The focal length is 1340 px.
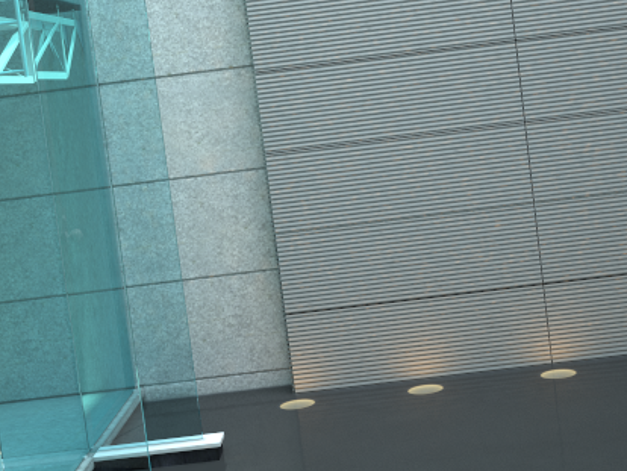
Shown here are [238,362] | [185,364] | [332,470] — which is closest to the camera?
[332,470]

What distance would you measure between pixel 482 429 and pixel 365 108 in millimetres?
1356

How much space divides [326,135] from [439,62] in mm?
509

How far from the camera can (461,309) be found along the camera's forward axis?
513 centimetres

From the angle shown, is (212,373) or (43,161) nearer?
(43,161)

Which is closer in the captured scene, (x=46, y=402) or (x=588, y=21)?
(x=46, y=402)

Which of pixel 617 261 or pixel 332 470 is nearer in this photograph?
pixel 332 470

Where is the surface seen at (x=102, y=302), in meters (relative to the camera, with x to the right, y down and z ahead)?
(-0.54, 0.17, 3.44)

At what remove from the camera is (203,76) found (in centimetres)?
525

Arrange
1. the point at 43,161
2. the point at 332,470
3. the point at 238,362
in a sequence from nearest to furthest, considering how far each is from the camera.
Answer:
the point at 43,161
the point at 332,470
the point at 238,362

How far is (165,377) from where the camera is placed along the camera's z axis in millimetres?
4423

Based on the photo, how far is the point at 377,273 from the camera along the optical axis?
514 centimetres

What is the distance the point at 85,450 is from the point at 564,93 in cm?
243

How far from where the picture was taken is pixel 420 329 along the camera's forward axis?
16.9 feet

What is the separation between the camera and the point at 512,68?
16.5 ft

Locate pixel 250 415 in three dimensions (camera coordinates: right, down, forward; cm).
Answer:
(-23, 66, 494)

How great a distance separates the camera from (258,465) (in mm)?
4271

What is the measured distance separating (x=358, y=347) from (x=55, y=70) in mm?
2151

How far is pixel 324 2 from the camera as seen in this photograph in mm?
5026

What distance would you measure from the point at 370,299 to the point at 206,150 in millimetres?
871

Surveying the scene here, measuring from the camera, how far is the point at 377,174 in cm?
509

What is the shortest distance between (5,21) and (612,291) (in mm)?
2691

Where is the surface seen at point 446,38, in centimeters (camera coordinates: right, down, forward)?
(50, -74, 502)
